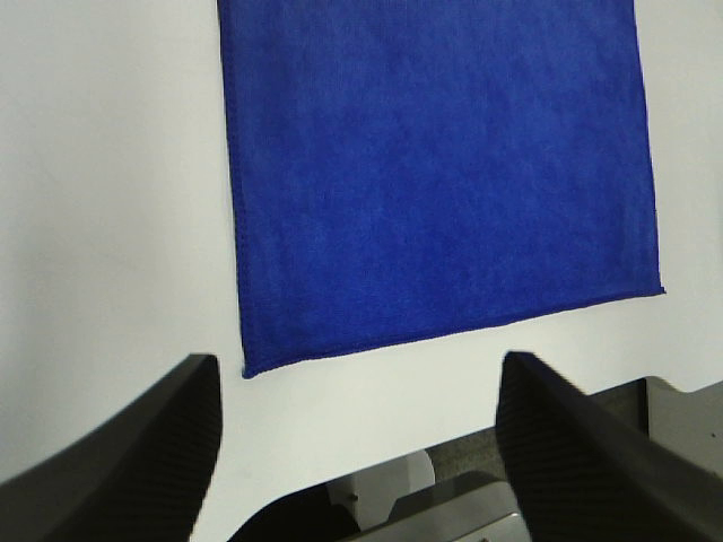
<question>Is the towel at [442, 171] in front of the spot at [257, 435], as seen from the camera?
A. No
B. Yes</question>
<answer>A.</answer>
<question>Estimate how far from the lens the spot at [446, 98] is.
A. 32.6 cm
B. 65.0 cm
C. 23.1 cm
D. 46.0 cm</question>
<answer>A.</answer>
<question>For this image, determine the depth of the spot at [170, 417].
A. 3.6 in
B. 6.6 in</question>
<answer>A.</answer>
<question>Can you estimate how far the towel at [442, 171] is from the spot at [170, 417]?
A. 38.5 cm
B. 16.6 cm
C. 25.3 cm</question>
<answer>C.</answer>
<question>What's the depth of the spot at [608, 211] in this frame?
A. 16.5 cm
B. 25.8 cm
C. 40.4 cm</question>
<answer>C.</answer>
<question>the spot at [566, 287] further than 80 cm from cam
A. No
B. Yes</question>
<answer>A.</answer>
